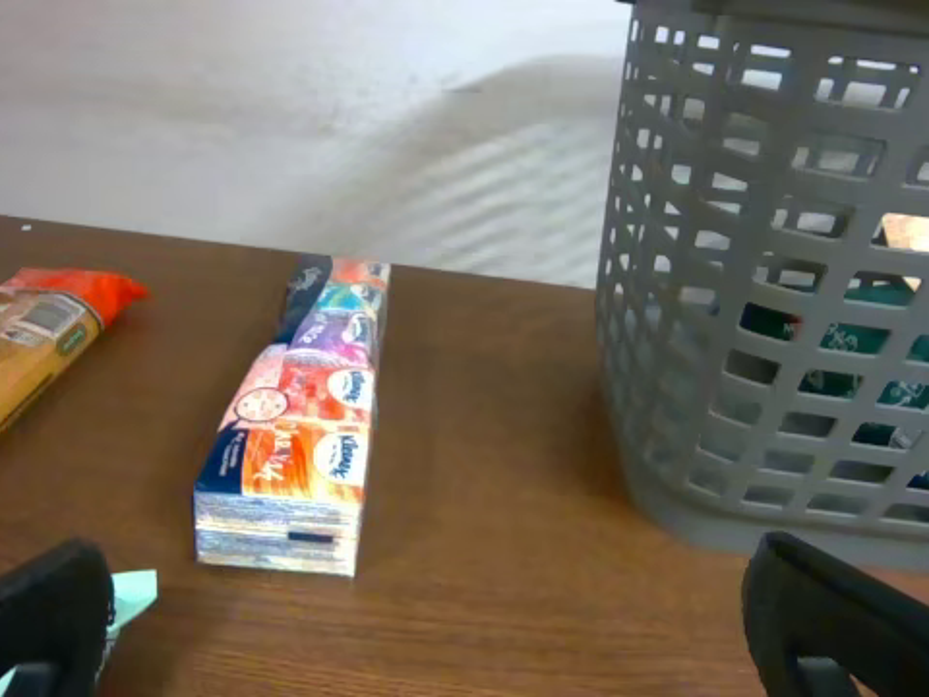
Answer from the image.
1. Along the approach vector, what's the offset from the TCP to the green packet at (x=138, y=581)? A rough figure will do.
Still 11 centimetres.
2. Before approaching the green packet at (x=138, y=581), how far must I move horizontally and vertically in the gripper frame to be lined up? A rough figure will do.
Move the gripper 12 centimetres left and 11 centimetres down.
